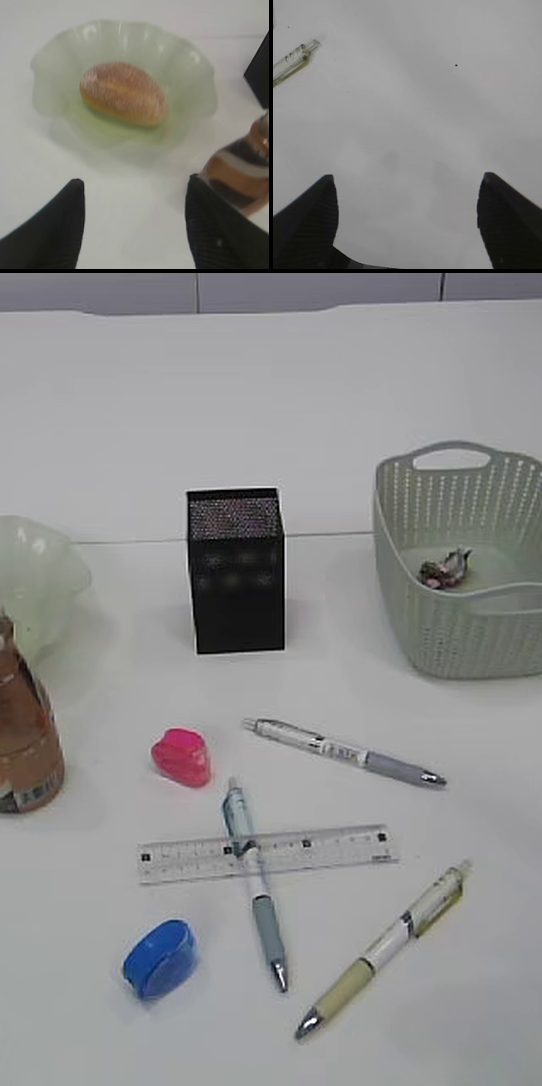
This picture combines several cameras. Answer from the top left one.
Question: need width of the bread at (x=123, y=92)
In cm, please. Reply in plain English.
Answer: From the image, the width of the bread at (x=123, y=92) is estimated at 6.4 centimeters.

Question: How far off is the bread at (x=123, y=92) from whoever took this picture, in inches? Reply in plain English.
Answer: The bread at (x=123, y=92) sits 11.6 inches from the camera.

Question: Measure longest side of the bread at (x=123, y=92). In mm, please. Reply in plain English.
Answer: Taking its longest dimension, the bread at (x=123, y=92) measures about 104 millimeters.

